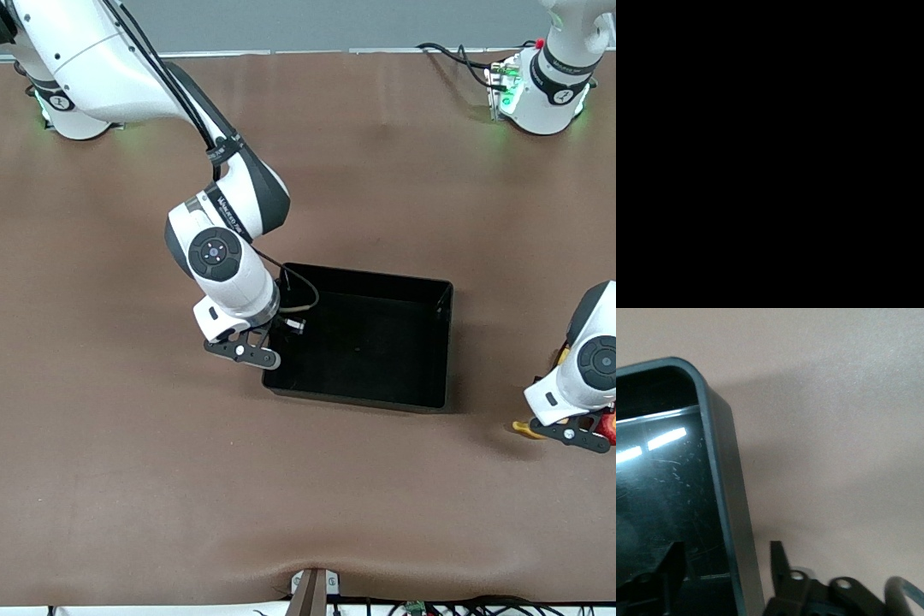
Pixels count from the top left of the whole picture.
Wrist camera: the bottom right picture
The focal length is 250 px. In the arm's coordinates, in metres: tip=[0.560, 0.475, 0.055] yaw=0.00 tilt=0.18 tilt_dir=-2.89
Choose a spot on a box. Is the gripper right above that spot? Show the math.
Box: pixel (632, 499)
Going straight down, the gripper lands at: (741, 519)
Gap right in the picture ≈ -0.100 m
Gap up in the picture ≈ 0.016 m
Picture right, in the arm's axes = (cos(yaw), sin(yaw)) = (cos(0.00), sin(0.00)) = (1.000, 0.000)
Picture up, in the arm's axes = (-sin(yaw), cos(yaw)) = (0.000, 1.000)
Move = gap right × picture right + gap up × picture up = -0.100 × (1.000, 0.000) + 0.016 × (0.000, 1.000) = (-0.100, 0.016) m
Target = tip + move = (0.560, 0.475) + (-0.100, 0.016) = (0.460, 0.491) m
Distance to move = √((-0.100)² + 0.016²) = 0.101 m
Lined up (within 0.02 m)? 0.101 ≥ 0.02, so no
